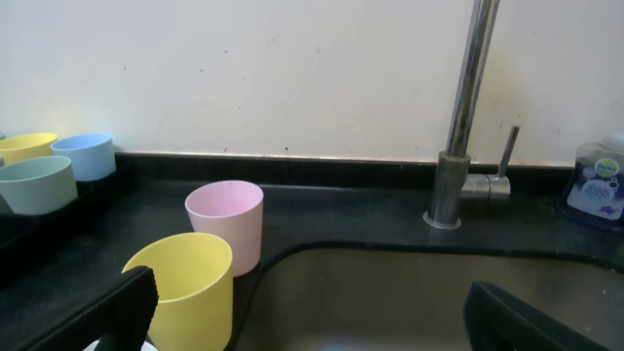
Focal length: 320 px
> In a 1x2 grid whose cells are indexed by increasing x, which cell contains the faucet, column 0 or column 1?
column 1
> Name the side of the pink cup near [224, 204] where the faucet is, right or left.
right
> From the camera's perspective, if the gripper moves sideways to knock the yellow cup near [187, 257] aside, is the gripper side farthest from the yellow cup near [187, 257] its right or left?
right
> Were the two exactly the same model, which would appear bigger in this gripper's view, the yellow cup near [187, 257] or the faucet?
the yellow cup
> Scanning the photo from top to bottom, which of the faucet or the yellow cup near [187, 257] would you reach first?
the faucet
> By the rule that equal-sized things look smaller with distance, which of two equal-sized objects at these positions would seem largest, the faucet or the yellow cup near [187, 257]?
the yellow cup
